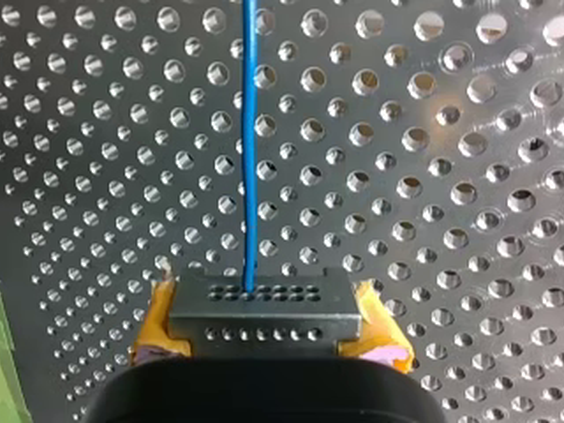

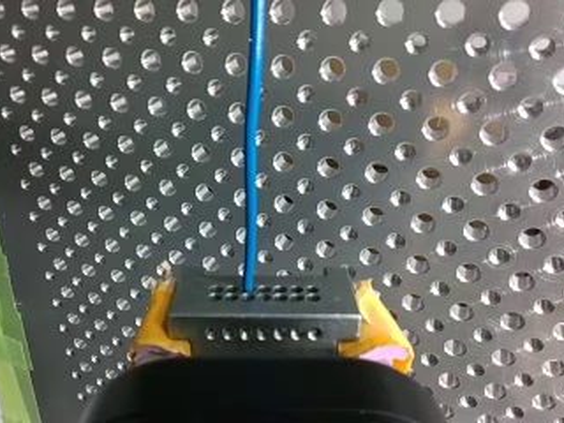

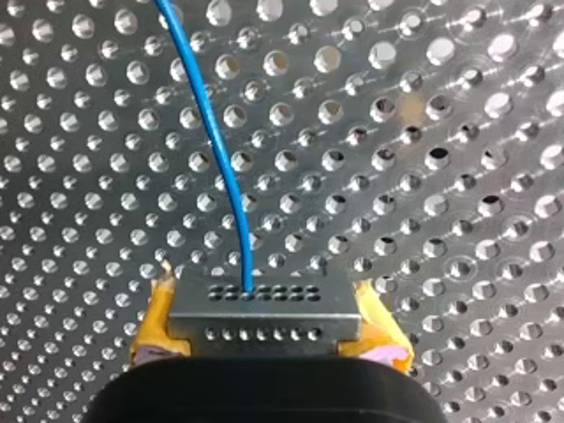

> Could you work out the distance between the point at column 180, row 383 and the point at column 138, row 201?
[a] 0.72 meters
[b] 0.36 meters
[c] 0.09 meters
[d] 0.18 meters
[d]
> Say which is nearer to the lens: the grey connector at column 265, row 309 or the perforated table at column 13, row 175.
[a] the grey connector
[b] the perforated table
[a]
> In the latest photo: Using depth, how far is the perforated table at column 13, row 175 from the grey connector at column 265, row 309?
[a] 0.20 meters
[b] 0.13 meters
[a]
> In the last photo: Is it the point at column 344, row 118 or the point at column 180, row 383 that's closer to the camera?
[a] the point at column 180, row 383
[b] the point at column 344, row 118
[a]
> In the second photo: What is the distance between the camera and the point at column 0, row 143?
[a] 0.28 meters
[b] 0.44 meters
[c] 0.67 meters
[a]
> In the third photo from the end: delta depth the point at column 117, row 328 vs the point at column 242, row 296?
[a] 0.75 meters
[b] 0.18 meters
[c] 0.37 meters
[b]
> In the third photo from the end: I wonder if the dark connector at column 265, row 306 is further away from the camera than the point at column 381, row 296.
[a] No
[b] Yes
[a]
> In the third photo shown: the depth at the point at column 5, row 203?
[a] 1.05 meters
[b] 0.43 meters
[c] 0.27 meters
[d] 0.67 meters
[c]
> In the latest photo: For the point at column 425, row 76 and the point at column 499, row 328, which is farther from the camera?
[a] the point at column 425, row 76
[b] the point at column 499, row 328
[b]
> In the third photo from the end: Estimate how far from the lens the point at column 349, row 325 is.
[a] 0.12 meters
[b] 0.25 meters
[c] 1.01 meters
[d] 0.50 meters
[a]
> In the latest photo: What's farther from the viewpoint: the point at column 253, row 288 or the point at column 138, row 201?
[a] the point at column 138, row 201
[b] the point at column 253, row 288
[a]
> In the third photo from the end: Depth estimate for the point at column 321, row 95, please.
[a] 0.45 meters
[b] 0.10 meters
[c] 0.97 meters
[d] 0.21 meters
[d]
